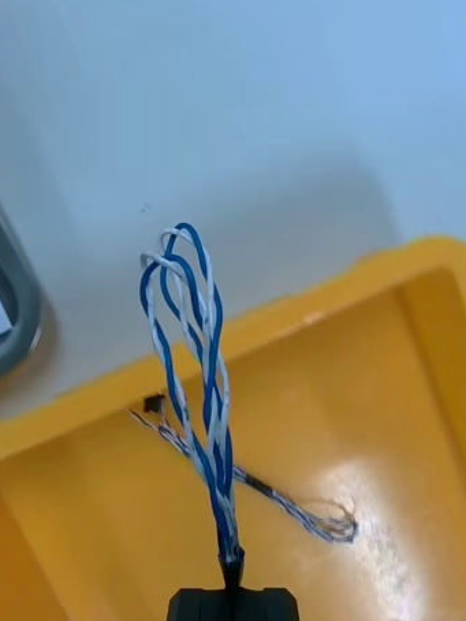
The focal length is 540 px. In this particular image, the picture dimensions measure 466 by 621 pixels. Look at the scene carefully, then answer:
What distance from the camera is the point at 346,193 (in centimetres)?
32.2

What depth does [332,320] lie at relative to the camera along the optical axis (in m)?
0.325

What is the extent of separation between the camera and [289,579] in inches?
13.25

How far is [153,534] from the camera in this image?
32.4 cm

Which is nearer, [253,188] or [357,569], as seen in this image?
[253,188]

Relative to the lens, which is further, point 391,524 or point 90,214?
point 391,524

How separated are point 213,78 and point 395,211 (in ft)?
0.426

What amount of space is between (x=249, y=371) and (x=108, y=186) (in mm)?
133

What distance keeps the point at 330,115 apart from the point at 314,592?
0.973 feet

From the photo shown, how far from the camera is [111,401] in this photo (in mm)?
249

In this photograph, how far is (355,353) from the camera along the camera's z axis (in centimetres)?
32.9

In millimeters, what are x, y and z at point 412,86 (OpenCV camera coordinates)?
(104, -130, 321)

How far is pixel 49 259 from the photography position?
0.305 metres

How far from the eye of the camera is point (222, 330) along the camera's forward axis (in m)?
0.253

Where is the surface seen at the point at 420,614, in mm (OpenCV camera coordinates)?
(127, 206, 350)

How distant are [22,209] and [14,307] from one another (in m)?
0.054

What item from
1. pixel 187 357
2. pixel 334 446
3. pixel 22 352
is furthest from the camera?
pixel 334 446

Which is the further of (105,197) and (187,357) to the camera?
(105,197)

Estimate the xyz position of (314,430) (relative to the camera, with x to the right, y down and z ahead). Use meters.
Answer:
(0.051, 0.074, 0.330)

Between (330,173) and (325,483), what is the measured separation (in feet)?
0.621

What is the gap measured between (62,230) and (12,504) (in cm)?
16.4

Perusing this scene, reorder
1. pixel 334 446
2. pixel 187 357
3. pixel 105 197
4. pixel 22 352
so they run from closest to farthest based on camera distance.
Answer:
pixel 187 357, pixel 22 352, pixel 105 197, pixel 334 446

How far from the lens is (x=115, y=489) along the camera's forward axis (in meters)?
0.320
